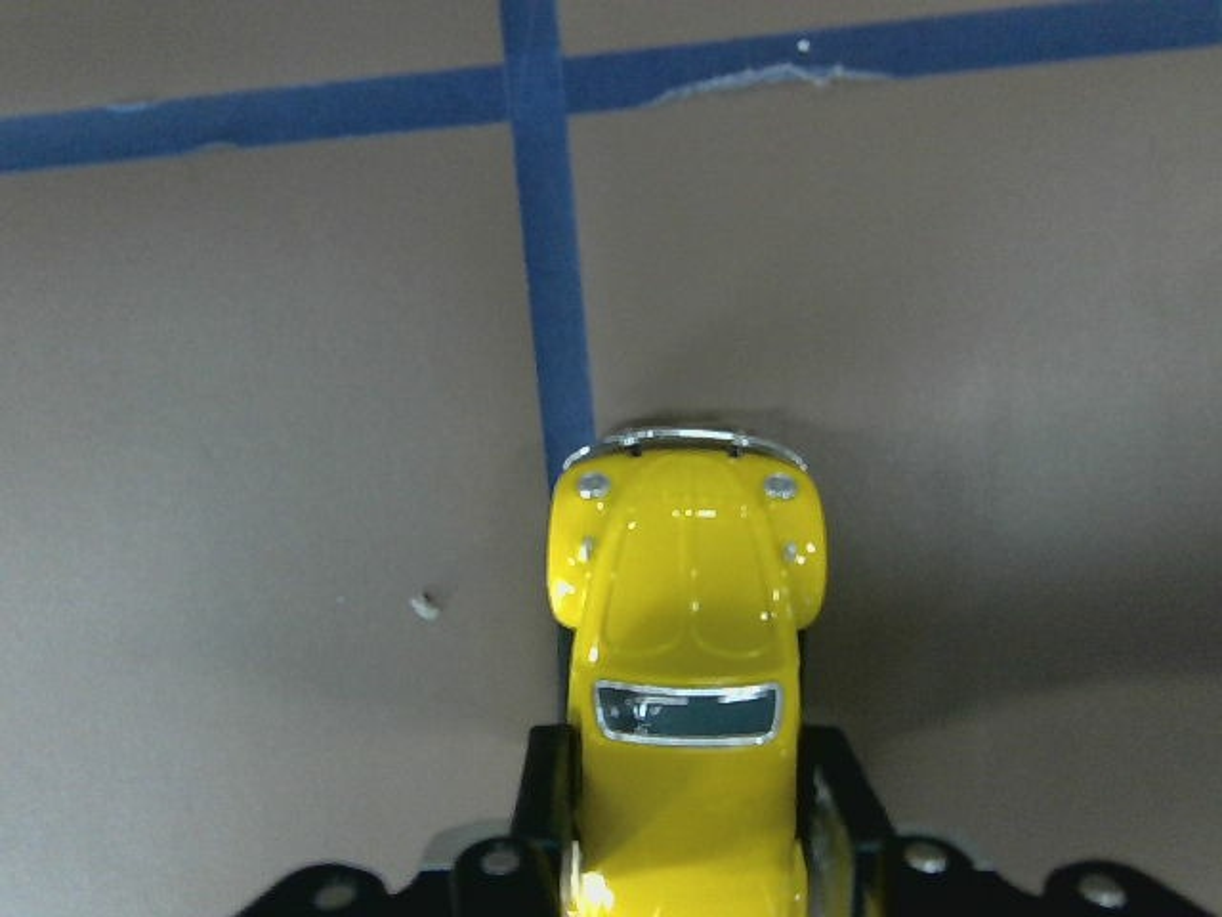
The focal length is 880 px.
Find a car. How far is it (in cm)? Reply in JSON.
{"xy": [684, 530], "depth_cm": 14.1}
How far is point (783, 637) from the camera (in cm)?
13.8
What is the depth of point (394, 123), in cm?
16.1
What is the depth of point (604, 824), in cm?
13.5
